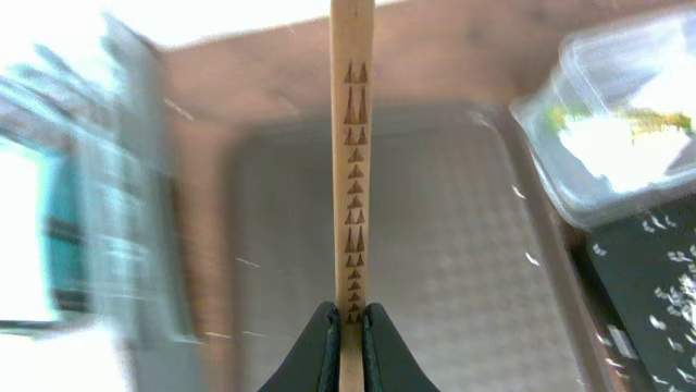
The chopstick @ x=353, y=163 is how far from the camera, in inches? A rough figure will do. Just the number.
3
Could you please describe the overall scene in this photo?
A dark gripper holds a slim wooden stick upright in the middle of the view, in sharp focus. Behind it, out of focus, are a large grey tray-like surface on a brown background, a clear container at the upper right and a black surface with white marks at the lower right. Some pale and teal items are blurred along the left side.
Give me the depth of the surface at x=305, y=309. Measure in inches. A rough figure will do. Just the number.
12
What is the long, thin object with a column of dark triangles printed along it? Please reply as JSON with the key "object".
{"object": "wooden chopstick"}
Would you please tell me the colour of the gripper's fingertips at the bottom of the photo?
The gripper's fingertips are black.
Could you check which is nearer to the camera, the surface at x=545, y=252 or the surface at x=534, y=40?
surface at x=545, y=252
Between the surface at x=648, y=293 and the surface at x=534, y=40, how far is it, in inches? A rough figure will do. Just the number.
11
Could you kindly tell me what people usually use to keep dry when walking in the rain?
An umbrella or a raincoat
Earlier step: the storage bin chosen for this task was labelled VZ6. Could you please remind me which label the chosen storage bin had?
VZ6
